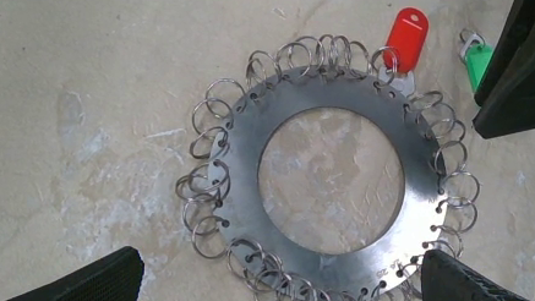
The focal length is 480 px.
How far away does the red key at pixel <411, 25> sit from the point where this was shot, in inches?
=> It's about 12.1 inches away.
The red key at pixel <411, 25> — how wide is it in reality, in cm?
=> 2.2 centimetres
